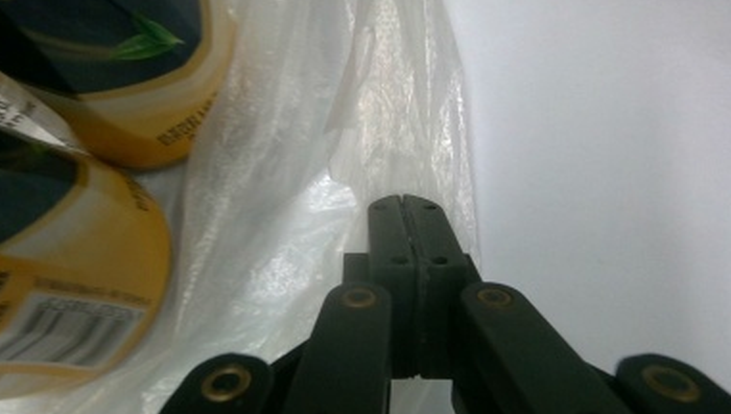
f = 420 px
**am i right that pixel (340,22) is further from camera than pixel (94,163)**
yes

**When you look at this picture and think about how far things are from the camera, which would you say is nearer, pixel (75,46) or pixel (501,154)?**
pixel (75,46)

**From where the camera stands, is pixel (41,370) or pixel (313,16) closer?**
pixel (41,370)

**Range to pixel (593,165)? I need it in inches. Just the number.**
4.7

